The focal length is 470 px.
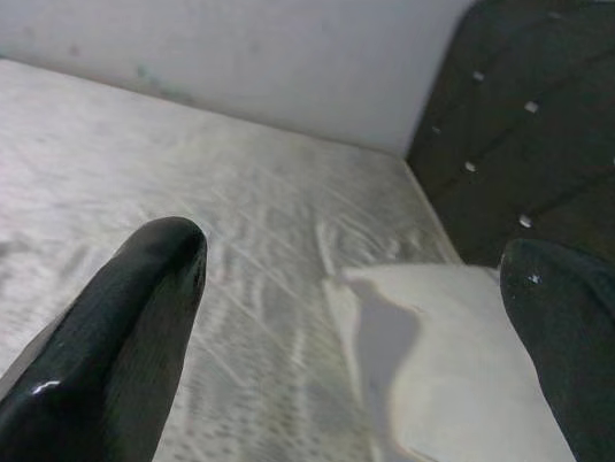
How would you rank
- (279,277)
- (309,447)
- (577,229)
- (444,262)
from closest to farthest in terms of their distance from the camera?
1. (309,447)
2. (577,229)
3. (279,277)
4. (444,262)

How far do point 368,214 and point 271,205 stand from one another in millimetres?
227

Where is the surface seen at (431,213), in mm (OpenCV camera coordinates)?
(307, -43, 1142)

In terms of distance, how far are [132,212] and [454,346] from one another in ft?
1.930

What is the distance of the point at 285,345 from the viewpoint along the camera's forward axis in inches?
25.92

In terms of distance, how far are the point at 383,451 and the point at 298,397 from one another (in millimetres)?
146

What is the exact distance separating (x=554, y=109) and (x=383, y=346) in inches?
20.72

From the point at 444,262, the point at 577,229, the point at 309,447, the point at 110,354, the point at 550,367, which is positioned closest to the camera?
the point at 110,354

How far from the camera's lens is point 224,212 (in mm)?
910

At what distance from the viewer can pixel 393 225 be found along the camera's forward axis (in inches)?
41.02

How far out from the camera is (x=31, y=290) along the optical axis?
0.622 m

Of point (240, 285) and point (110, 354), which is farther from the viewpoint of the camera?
point (240, 285)

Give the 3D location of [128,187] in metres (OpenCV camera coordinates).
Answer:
(-0.336, -0.081, 0.891)

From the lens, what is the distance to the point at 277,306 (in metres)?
0.724

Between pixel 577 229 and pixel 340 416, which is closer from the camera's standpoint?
pixel 340 416

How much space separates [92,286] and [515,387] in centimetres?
47.9

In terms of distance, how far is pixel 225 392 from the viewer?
1.862ft

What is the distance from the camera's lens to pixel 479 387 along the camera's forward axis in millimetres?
462

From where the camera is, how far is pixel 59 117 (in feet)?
3.470

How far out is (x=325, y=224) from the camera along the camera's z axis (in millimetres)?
971

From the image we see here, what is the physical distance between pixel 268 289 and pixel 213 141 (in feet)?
1.804

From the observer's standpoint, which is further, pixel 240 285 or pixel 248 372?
pixel 240 285

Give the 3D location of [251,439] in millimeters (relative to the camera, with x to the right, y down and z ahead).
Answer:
(-62, 231, 525)
